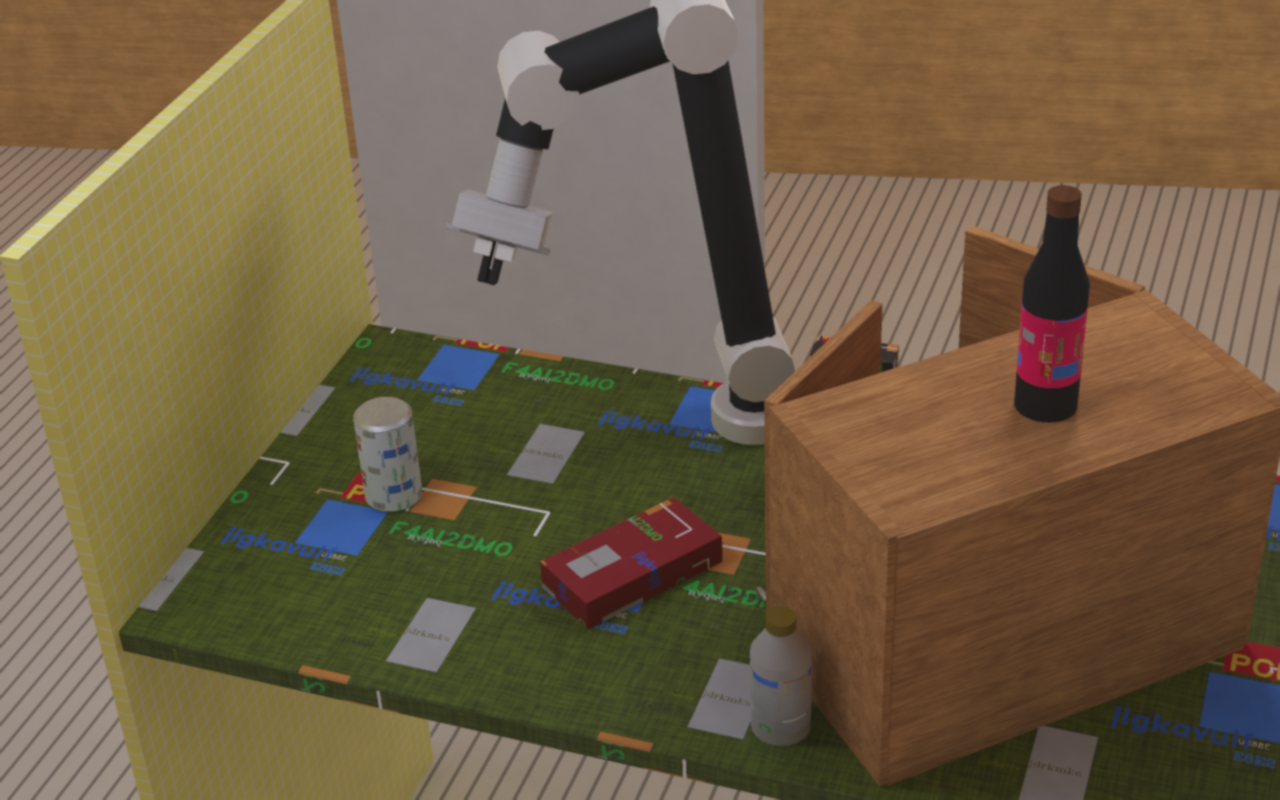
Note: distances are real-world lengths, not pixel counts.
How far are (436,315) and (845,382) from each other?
1827 mm

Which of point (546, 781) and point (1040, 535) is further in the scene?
point (546, 781)

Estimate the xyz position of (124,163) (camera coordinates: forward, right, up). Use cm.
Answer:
(209.3, -52.1, 23.9)

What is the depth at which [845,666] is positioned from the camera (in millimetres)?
1995

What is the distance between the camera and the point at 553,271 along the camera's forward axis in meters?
3.69

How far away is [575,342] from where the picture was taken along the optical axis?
376.3cm

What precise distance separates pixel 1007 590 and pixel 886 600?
0.13 meters

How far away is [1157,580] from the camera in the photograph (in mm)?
2014

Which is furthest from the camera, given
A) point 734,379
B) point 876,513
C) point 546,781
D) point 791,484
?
point 546,781

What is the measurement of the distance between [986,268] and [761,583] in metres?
0.42

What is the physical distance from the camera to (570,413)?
252.4cm

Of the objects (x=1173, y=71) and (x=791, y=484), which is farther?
(x=1173, y=71)

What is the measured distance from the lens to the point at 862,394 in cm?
200.2

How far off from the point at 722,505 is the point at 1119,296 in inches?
20.15

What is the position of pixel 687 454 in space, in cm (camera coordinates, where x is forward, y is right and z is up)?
(244.7, 5.6, -6.4)

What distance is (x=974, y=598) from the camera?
6.266 feet

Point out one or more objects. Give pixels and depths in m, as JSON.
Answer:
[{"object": "can", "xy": [388, 454], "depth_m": 2.327}, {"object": "box", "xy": [631, 562], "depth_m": 2.231}]

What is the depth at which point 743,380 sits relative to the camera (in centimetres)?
240.4
